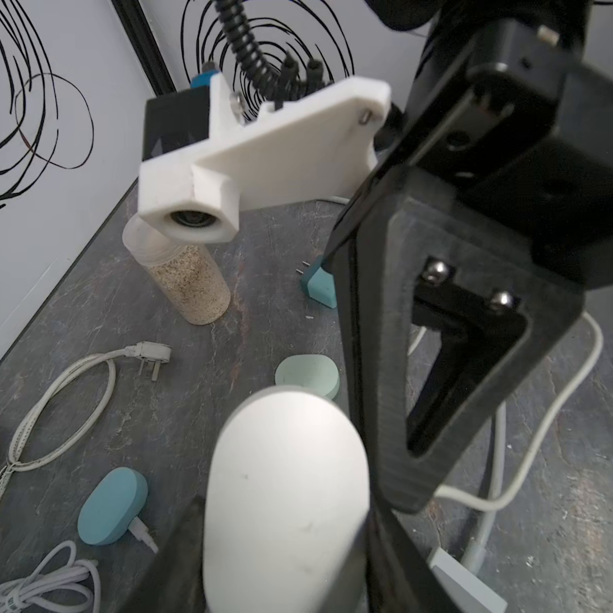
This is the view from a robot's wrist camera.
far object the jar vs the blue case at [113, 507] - The jar
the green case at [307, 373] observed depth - 12 inches
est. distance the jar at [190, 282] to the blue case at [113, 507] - 8 inches
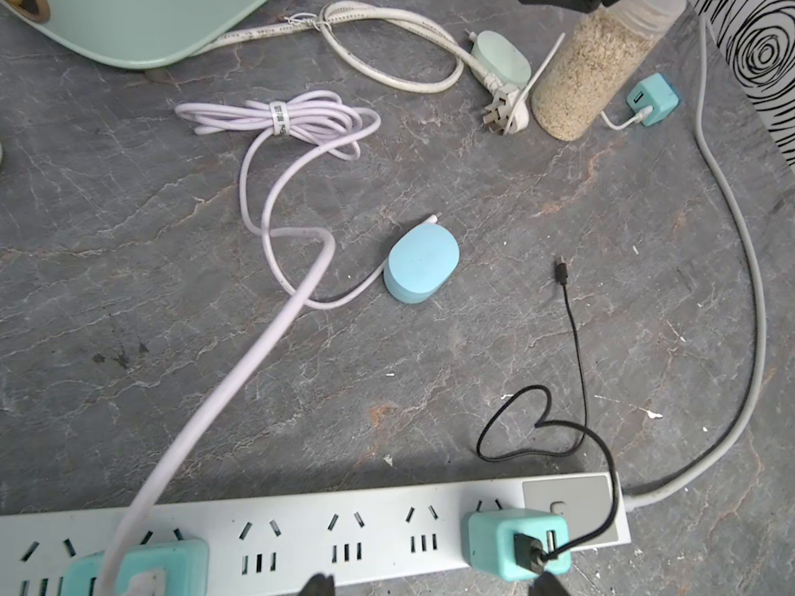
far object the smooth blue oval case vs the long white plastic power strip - The smooth blue oval case
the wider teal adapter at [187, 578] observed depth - 6 inches
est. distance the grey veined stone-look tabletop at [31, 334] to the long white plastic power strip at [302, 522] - 7 inches
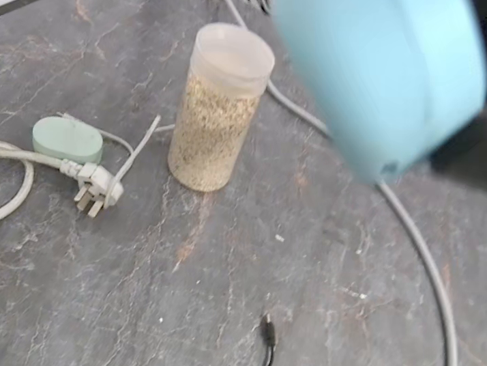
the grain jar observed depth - 15 inches
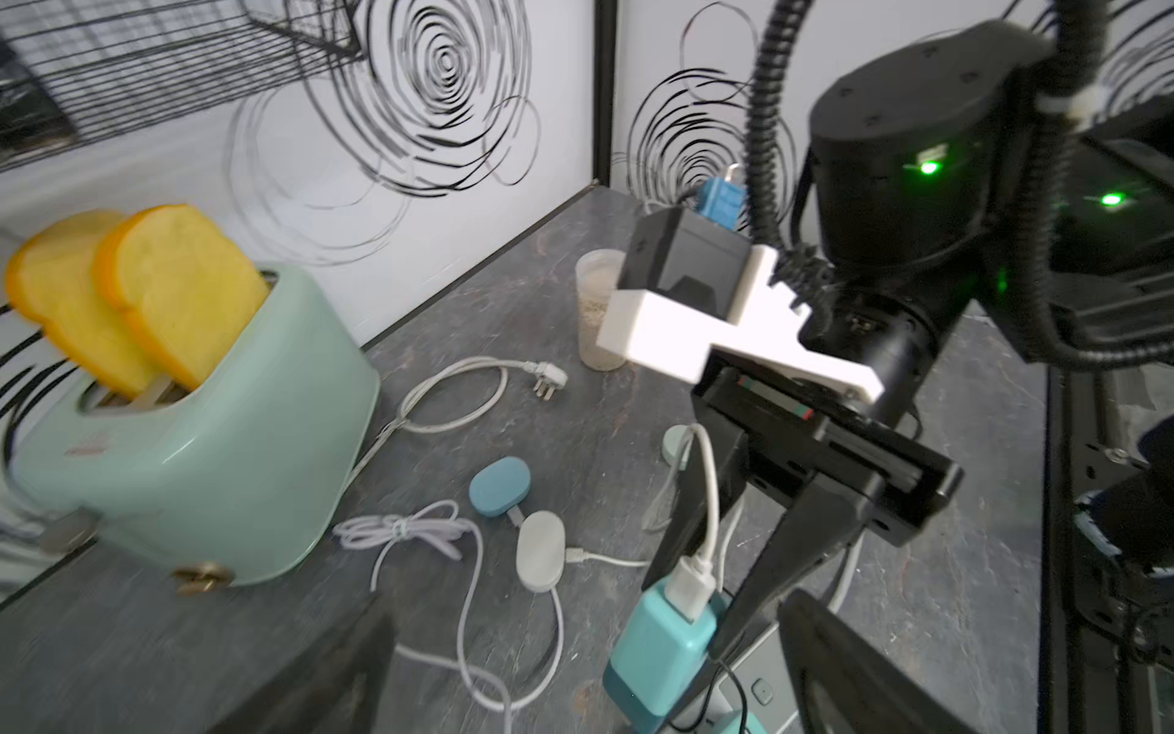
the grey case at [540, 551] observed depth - 14 inches
